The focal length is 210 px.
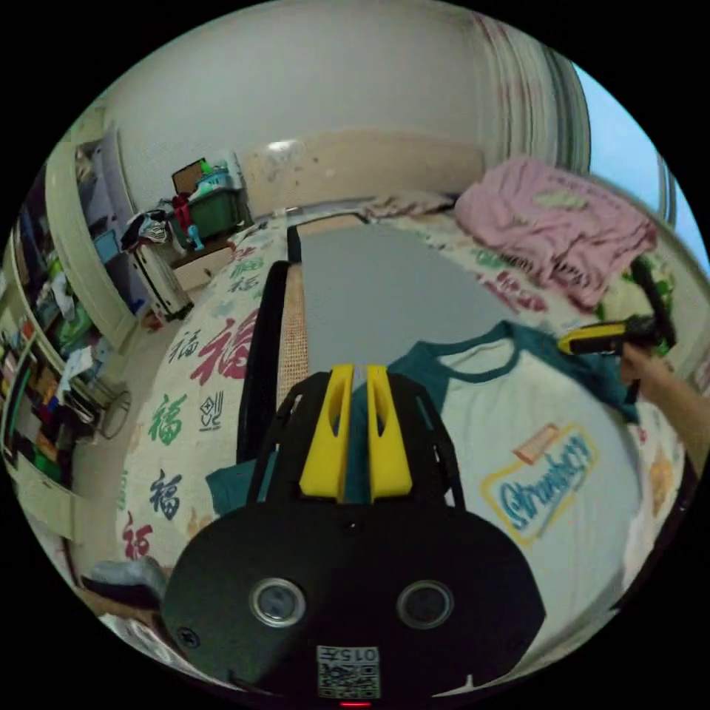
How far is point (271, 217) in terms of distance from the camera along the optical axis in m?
1.703

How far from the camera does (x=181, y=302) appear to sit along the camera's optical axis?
183.2cm

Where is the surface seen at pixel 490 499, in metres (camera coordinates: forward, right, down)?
(0.239, 0.206, 0.213)

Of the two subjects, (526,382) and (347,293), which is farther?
(347,293)

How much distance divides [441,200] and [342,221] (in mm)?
871

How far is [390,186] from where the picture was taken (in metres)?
1.729

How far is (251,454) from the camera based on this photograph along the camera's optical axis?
0.315 metres

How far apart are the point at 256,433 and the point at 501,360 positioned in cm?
53.0

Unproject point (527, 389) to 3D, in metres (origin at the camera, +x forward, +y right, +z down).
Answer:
(0.350, 0.359, 0.059)

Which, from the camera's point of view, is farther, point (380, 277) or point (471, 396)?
point (380, 277)

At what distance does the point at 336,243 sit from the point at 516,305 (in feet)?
2.846

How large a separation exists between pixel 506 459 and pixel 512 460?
1.4 cm

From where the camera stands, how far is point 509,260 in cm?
76.7

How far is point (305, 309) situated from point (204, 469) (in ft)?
1.585

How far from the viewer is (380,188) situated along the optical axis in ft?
5.709

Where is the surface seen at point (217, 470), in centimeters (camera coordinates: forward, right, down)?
(27.6, -23.9, 18.5)

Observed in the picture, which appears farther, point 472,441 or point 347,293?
point 347,293

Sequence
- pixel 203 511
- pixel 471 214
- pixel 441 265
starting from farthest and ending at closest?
1. pixel 471 214
2. pixel 441 265
3. pixel 203 511

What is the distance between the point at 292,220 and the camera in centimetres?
155.2

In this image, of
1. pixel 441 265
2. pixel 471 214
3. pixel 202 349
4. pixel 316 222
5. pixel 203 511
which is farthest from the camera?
pixel 316 222

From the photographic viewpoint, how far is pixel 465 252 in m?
0.842

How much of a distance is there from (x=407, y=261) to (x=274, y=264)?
1.869 feet

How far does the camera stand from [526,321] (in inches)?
19.87
